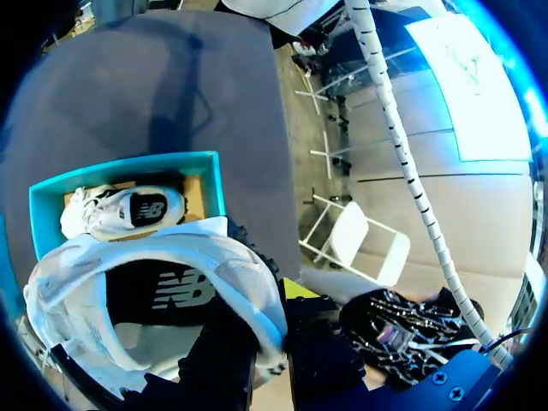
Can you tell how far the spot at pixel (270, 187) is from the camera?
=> 45.4 centimetres, roughly.
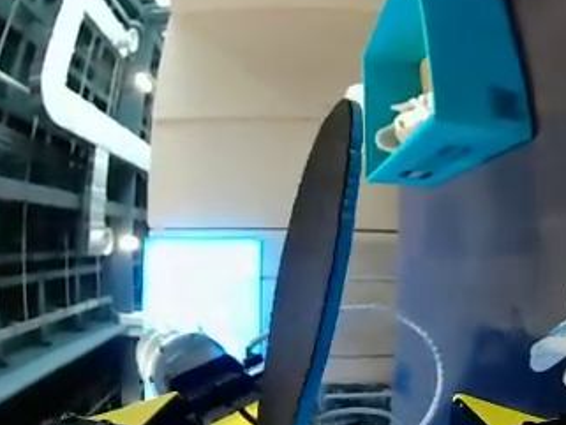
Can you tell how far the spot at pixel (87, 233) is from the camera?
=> 557.3 centimetres, roughly.
